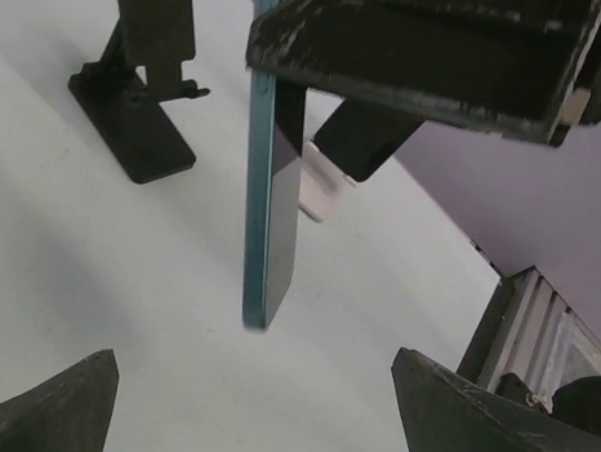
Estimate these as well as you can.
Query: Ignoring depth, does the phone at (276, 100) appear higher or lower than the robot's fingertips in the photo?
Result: higher
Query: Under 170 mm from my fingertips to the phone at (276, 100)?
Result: yes
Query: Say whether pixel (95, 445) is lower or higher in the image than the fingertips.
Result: lower
